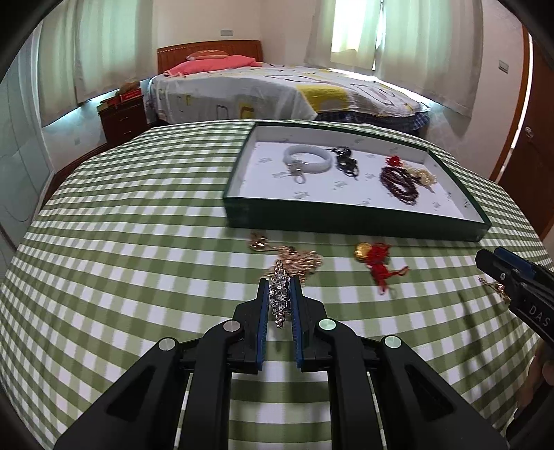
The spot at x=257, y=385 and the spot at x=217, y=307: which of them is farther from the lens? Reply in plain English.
As for the spot at x=257, y=385 and the spot at x=217, y=307, the farther away is the spot at x=217, y=307.
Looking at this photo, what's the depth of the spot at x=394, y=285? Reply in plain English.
Looking through the camera, the spot at x=394, y=285 is about 0.157 m away.
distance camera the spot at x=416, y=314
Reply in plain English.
Measured from the camera, the spot at x=416, y=314 is 0.137 m away.
